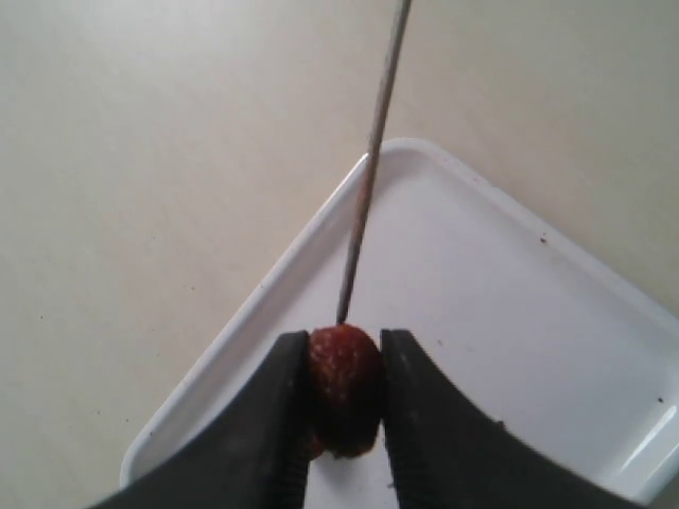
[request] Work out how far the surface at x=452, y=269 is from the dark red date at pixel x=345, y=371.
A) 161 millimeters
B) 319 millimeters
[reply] A
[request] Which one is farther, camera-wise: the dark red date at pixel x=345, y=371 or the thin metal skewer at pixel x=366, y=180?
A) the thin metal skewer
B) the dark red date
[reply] A
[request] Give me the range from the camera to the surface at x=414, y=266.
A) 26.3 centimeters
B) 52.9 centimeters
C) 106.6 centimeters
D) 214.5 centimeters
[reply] A
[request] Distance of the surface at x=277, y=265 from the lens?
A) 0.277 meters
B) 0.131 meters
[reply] A
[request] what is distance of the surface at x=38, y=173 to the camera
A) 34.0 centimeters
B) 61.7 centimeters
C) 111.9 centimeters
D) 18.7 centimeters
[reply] A
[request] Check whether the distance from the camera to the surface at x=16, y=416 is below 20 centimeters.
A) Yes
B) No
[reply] B
